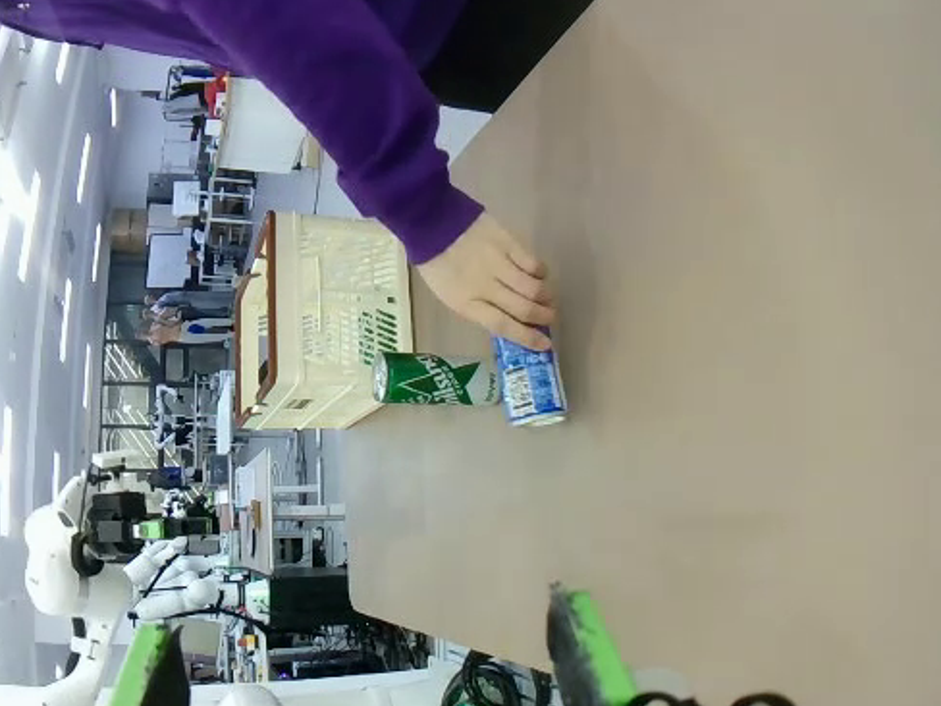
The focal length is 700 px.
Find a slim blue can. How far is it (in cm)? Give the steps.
Location: (533, 382)
Edge pixels: (525, 348), (534, 425)
Size in pixels = √((534 − 525)² + (425 − 348)²) = 78 px
Physical size ≈ 6.8 cm
Depth = focal length × physical size ÷ size in pixels = 700 × 6.8 ÷ 78 = 61.0 cm
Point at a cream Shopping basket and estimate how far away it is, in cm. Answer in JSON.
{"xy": [319, 321], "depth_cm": 90.7}
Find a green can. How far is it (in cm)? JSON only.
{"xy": [427, 379], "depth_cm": 69.7}
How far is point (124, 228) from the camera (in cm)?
495.5
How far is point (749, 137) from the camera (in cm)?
40.1
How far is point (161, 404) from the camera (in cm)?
507.2
